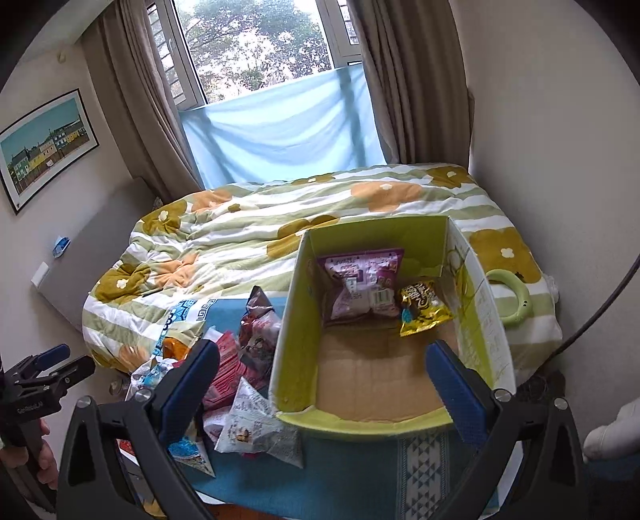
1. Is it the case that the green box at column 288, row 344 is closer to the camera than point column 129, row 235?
Yes
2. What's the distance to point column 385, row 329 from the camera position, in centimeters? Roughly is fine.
35
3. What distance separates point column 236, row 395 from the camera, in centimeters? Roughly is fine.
28
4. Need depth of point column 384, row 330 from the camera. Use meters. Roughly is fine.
0.35
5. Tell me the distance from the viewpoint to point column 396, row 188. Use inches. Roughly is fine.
35
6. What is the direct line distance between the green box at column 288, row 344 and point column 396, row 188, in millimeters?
813
